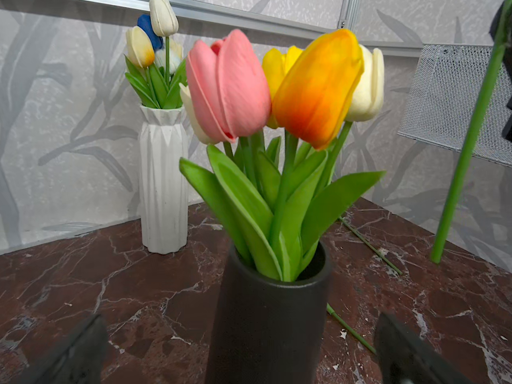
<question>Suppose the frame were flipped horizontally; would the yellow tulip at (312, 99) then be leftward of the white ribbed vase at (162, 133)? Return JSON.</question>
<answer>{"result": "yes"}</answer>
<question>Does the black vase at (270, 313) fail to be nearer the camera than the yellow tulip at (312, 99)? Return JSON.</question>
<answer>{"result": "yes"}</answer>
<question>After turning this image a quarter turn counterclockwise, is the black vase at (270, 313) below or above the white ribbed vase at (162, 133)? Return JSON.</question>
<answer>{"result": "above"}</answer>
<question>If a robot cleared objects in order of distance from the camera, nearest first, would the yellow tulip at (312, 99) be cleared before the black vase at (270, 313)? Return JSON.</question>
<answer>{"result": "yes"}</answer>
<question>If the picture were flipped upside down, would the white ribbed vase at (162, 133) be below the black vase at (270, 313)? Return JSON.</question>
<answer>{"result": "yes"}</answer>
